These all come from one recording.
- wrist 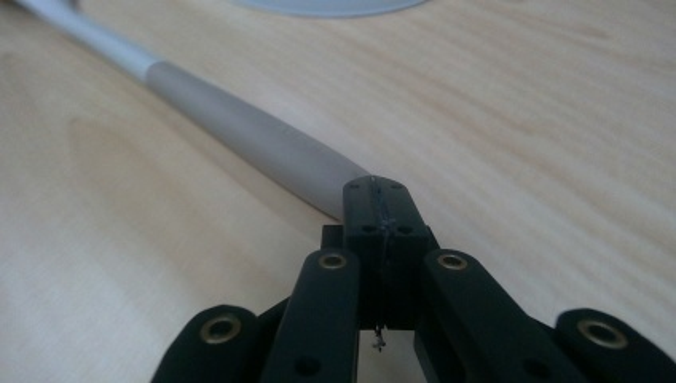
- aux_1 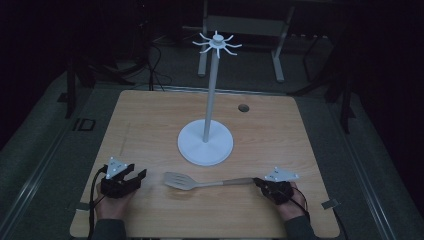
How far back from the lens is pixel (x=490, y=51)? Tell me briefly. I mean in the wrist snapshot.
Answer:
Estimated at 6.9 in.
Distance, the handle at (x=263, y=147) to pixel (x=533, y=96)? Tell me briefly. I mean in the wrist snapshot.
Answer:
Roughly 5.0 in.
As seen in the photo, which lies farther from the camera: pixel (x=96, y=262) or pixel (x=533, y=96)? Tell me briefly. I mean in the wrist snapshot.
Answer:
Looks like pixel (x=533, y=96).
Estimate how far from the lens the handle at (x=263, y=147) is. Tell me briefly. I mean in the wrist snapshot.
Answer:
Maybe 5.0 in.
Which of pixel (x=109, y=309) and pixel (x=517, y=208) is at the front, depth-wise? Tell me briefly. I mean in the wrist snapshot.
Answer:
It's pixel (x=109, y=309).
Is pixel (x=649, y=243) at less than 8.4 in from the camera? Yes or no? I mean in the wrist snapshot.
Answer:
Yes
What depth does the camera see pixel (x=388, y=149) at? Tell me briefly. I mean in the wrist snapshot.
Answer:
The depth is 5.6 in.
